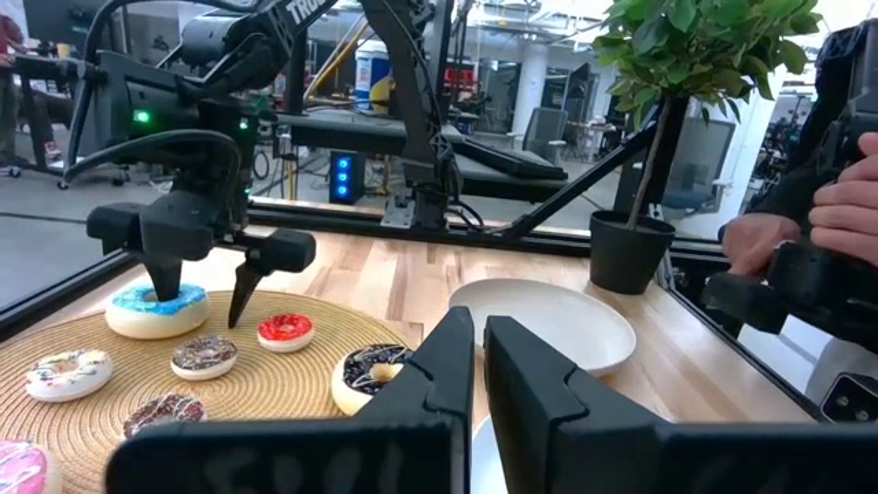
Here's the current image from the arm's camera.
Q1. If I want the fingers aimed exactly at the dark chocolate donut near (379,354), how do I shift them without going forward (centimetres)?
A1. 6.4 cm to the left and 15.4 cm down

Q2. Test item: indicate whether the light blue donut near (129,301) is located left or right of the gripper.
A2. left

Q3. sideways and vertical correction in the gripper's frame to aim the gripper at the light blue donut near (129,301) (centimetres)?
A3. 31.6 cm to the left and 13.7 cm down

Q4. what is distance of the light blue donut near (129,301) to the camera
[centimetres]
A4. 42.8 cm

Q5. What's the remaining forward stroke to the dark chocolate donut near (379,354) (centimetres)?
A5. 22.5 cm

